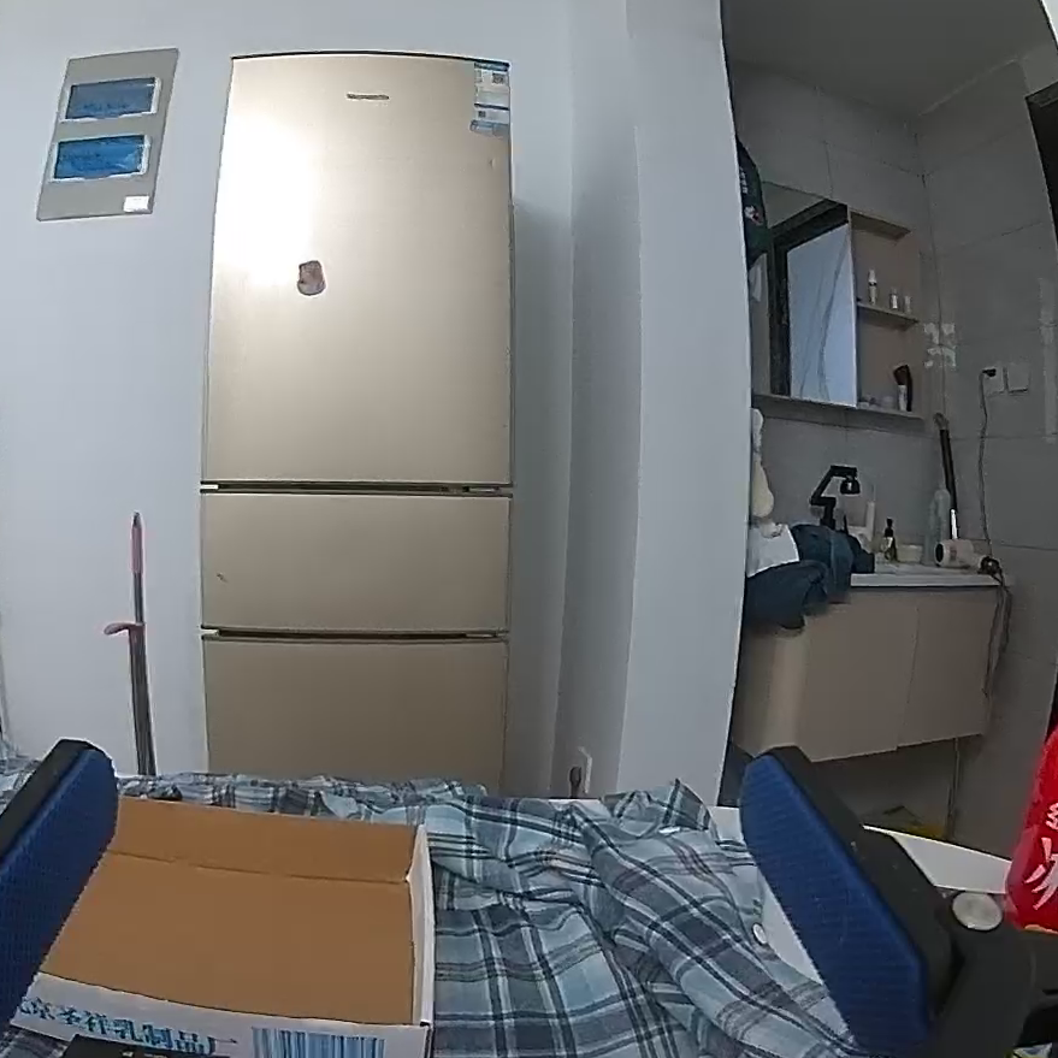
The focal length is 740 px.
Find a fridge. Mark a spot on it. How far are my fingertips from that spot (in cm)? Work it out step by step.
Where the fingertips would meet: at (430, 738), depth ~ 12.9 cm
Fridge: at (355, 498), depth ~ 121.7 cm
Forward = object depth - fingertip depth = 121.7 - 12.9 = 108.8 cm
Right of the fingertips ~ -11.4 cm
Down from the fingertips ~ -9.5 cm
Straight-line distance = sqrt(forward**2 + right**2 + down**2) = sqrt(108.8**2 + (-11.4)**2 + (-9.5)**2) = 109.8 cm
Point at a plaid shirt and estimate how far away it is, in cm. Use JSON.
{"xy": [603, 950], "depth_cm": 30.9}
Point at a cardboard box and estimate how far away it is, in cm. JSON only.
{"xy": [276, 944], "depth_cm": 32.9}
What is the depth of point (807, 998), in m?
0.255
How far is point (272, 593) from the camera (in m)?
1.217
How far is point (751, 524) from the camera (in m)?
1.391
